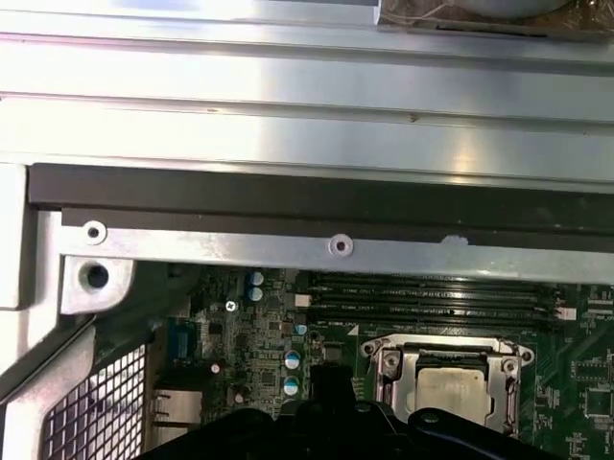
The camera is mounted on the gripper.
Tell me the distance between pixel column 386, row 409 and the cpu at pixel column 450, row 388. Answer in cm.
12.1 centimeters
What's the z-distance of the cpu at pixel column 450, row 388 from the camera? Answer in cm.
21.6 centimeters
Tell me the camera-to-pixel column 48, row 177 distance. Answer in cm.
7.6 centimeters
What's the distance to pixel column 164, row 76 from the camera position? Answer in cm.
25.2 centimeters
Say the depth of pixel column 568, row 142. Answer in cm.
25.5 centimeters
